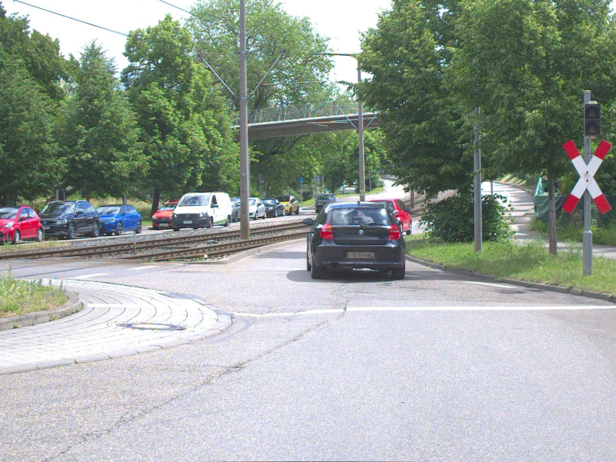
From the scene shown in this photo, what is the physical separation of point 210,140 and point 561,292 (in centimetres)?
5753

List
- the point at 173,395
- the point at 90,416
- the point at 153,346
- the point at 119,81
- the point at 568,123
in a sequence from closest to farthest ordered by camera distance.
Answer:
1. the point at 90,416
2. the point at 173,395
3. the point at 153,346
4. the point at 568,123
5. the point at 119,81

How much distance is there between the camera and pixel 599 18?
25701 millimetres

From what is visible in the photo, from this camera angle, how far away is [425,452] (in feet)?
26.8

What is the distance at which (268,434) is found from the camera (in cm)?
876

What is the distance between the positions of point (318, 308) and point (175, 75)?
60.6m

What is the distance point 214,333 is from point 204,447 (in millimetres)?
6920

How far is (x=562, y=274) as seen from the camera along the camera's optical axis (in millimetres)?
22947

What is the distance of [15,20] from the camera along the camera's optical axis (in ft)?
238

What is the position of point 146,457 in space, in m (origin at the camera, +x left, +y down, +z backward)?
(0.96, 1.34, -7.85)

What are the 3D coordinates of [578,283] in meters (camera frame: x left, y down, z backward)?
(-4.49, 0.86, -21.95)

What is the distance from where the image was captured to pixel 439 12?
35.2 metres

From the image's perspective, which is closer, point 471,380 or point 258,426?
point 258,426

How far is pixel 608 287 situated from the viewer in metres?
20.8

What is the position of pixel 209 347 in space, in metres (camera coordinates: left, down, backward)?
(1.04, 1.21, -13.91)

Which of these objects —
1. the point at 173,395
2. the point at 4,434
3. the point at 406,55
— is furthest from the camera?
the point at 406,55

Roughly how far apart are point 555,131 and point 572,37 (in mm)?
2325

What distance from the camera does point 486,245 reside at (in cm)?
3228

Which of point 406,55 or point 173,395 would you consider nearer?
point 173,395

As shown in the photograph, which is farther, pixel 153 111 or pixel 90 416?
pixel 153 111

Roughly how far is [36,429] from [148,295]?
36.0 feet

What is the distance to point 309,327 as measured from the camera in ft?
52.4

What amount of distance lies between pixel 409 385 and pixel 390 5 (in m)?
27.7
